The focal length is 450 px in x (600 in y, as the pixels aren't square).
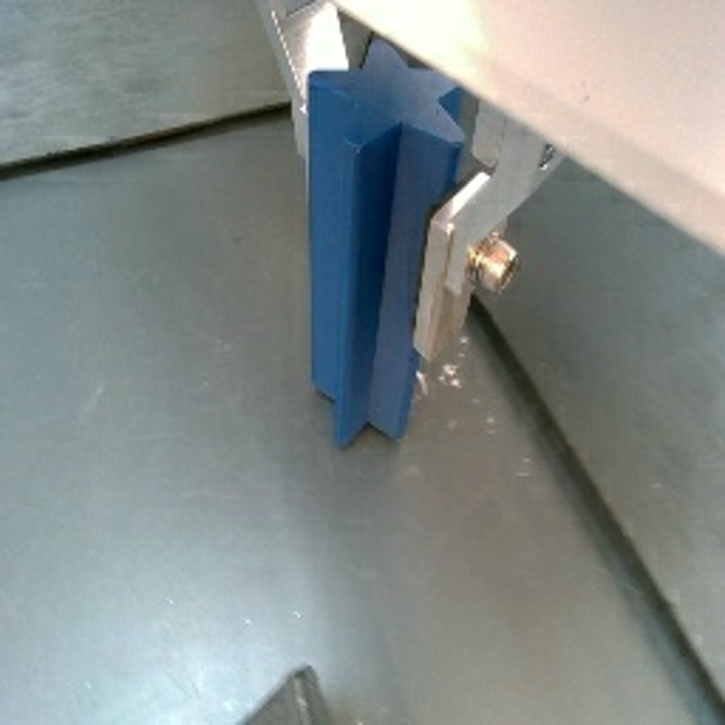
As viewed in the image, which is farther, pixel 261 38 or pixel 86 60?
pixel 261 38

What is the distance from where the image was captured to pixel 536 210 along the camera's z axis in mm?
203

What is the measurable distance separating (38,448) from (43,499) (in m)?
0.018

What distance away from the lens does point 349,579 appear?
158 millimetres

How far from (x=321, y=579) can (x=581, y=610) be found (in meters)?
0.094

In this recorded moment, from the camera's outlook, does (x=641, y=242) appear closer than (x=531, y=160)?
No

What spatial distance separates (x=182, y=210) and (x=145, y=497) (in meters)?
0.129

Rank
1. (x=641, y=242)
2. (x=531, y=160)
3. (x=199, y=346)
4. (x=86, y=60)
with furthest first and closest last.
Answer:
(x=86, y=60) → (x=199, y=346) → (x=641, y=242) → (x=531, y=160)

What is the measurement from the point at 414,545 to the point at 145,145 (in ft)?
0.784

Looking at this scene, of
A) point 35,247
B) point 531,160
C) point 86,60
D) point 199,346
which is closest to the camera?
point 531,160

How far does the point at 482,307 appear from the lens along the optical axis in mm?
214

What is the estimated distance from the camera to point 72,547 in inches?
6.19

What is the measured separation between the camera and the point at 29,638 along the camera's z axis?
0.469 feet

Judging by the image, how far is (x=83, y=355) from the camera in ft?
0.643

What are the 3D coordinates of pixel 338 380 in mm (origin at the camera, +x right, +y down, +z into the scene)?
(-6, 4, 163)

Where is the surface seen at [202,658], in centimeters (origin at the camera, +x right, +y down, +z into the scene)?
(-4.9, 7.2, 14.3)

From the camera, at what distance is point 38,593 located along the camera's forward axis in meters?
0.149

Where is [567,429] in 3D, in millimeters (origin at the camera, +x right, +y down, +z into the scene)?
(86, 19, 178)

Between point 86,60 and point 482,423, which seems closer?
point 482,423

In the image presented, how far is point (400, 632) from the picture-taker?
151mm

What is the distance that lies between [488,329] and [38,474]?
198mm

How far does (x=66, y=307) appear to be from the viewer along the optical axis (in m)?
0.209

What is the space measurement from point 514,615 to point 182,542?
120 millimetres
